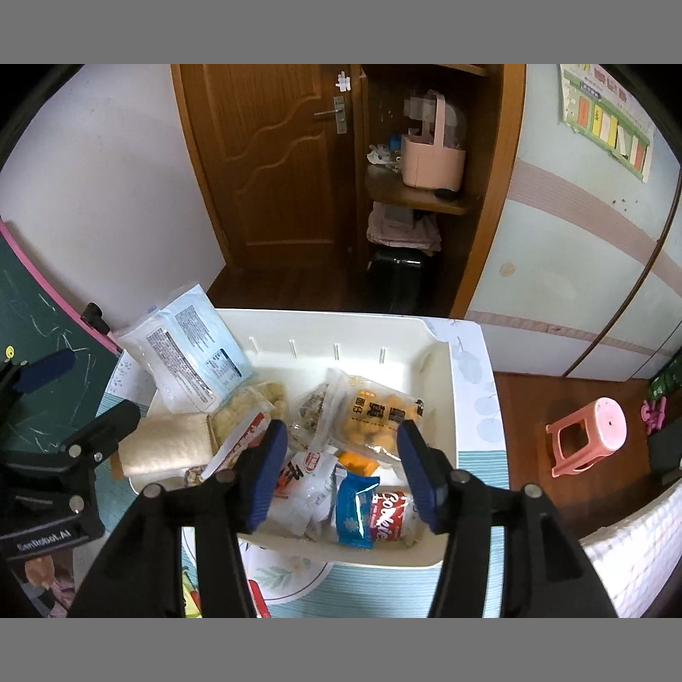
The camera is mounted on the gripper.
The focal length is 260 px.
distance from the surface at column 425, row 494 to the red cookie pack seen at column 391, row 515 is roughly 7.6 inches
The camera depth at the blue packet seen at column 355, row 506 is 8.2 inches.
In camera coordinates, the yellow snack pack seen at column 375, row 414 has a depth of 10.0 inches.
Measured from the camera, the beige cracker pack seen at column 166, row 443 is 8.3 inches away.
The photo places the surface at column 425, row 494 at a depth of 2.8 inches.
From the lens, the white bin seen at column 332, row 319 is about 11.6 inches away.
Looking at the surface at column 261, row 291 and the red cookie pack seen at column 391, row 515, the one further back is the surface at column 261, row 291.
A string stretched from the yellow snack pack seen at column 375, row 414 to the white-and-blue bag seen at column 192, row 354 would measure 8.4 inches.
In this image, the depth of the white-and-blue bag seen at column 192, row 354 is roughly 10.4 inches.
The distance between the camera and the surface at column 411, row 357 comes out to 12.9 inches.
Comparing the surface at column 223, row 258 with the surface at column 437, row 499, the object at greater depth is the surface at column 223, row 258.
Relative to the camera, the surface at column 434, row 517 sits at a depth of 2.4 inches.
